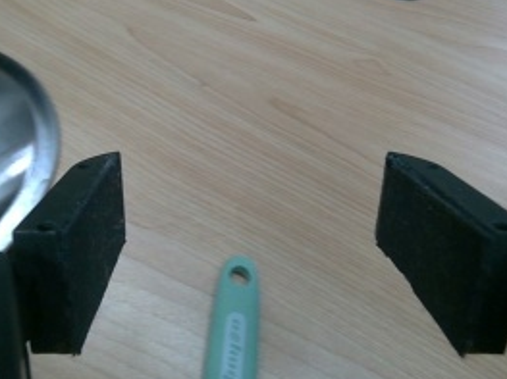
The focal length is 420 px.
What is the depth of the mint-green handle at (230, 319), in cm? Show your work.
Real size ≈ 1.7 cm
Opposite edges: (211, 319), (260, 321)
Size in pixels = √((260 − 211)² + (321 − 319)²) = 49 px
Distance = focal length × real size ÷ size in pixels = 420 × 1.7 ÷ 49 = 14.6 cm
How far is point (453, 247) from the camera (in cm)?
7.5
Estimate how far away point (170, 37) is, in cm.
23.6
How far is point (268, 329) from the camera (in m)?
0.153
